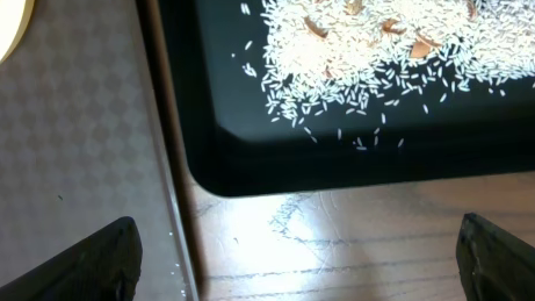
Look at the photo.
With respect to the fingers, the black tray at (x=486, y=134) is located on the right.
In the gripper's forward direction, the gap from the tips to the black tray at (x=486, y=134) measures 15.4 cm.
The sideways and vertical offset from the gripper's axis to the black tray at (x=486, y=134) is 13.1 cm right and 4.9 cm down.
